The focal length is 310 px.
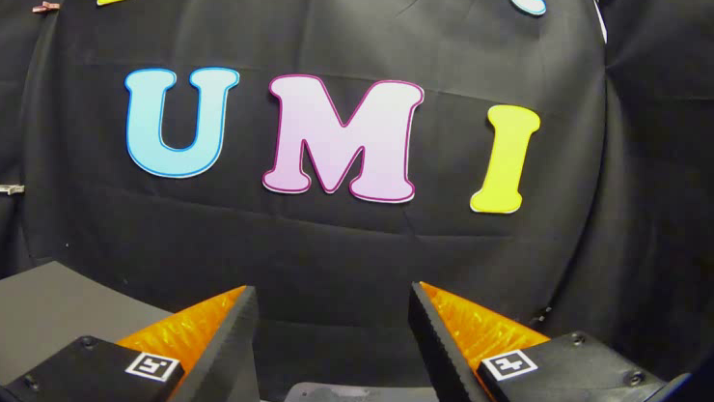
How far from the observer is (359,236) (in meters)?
0.762

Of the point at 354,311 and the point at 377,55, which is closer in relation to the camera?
the point at 377,55

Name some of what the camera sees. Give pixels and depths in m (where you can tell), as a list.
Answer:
- grey tabletop (21,314)
- black cloth wall (330,44): 0.636 m

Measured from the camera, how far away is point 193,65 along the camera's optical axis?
620 mm

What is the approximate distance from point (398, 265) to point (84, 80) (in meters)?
1.098

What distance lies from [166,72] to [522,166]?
0.967 m

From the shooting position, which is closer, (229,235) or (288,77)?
(288,77)

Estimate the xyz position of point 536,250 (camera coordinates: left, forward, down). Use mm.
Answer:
(-530, 799, 189)

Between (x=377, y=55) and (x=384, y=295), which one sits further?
(x=384, y=295)

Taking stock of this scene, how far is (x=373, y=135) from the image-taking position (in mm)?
698

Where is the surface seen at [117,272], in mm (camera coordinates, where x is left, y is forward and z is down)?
(767, 765, 309)

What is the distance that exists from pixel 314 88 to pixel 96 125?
65.3 cm

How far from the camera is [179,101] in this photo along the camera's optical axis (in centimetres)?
64.3

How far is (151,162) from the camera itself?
678 millimetres

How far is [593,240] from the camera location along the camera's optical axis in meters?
0.748

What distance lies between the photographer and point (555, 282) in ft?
2.752

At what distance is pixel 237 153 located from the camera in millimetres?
694

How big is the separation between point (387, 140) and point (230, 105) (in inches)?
15.22
